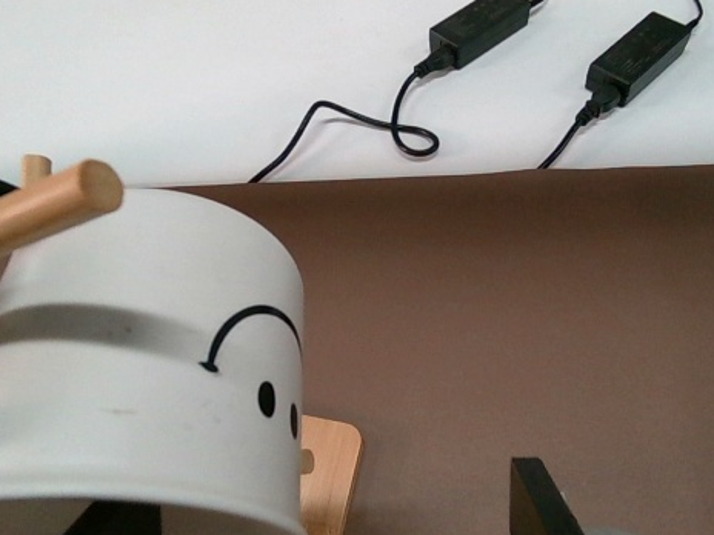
gripper tip distance to the cup at (133, 369) = 66 millimeters.
